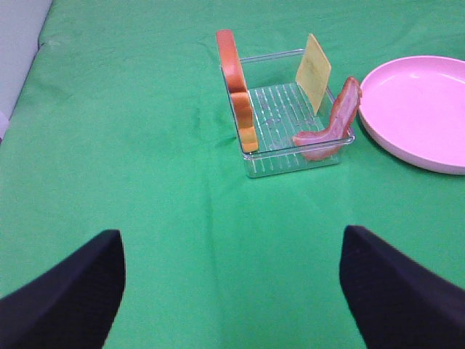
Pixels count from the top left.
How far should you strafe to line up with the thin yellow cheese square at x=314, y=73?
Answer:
right by 4.8 in
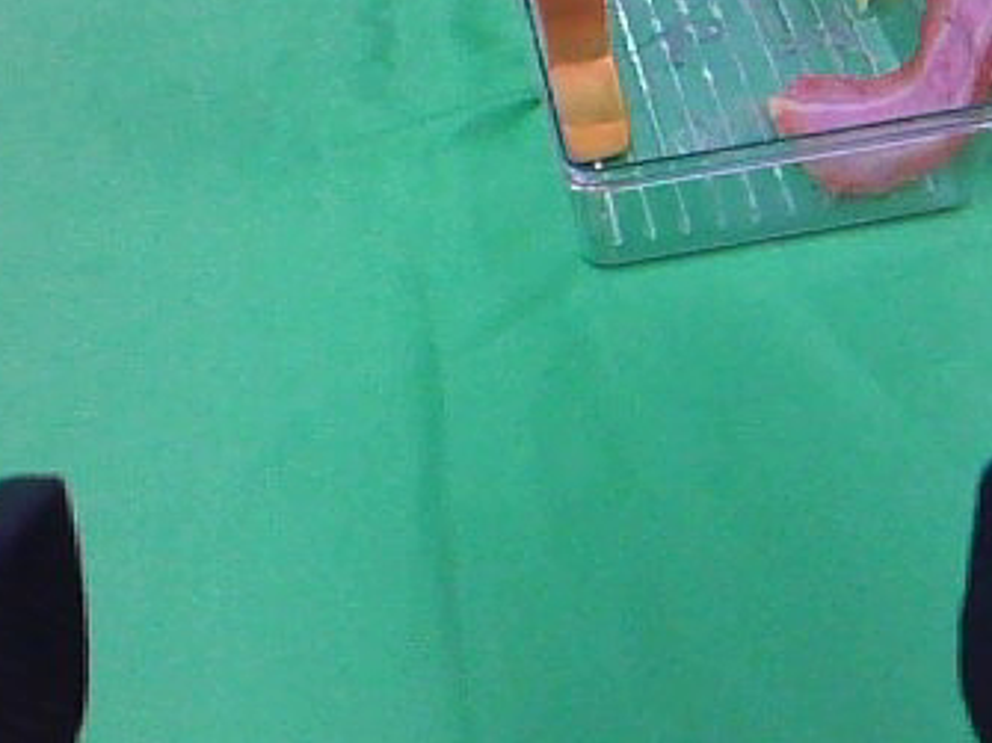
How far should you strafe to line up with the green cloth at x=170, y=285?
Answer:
left by 4.1 in
